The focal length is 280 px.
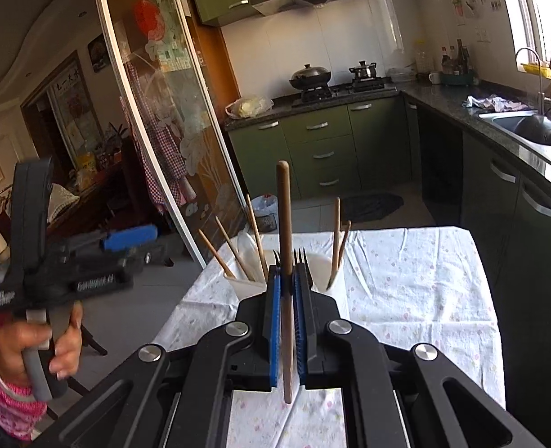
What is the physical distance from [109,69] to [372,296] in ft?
10.380

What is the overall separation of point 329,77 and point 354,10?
71.1 cm

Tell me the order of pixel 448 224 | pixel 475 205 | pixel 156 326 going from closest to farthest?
pixel 475 205
pixel 448 224
pixel 156 326

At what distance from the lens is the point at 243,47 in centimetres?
200.1

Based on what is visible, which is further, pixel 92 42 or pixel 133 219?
pixel 92 42

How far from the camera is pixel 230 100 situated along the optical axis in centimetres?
207.7

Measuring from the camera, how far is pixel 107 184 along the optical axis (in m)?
1.882

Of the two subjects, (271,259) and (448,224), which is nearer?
(271,259)

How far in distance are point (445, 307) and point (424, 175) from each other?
139.0 centimetres

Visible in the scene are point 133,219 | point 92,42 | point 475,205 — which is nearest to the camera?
point 475,205

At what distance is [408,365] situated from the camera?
0.063m

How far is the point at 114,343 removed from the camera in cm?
143.0

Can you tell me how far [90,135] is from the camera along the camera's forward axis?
2.766 meters

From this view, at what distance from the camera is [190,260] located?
199.4cm

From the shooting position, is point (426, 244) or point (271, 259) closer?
point (271, 259)

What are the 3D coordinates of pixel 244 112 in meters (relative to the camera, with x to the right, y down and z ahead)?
(-0.228, -0.792, 1.859)

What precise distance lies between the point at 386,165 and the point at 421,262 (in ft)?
5.182

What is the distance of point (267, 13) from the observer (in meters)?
1.745

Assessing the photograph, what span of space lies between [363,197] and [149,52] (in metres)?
1.748

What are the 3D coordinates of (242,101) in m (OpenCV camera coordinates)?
(-0.243, -0.883, 1.868)

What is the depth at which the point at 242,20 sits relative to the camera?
1867 mm

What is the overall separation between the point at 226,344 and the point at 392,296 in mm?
414

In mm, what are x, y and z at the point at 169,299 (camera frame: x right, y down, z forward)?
(-689, 495, 1678)
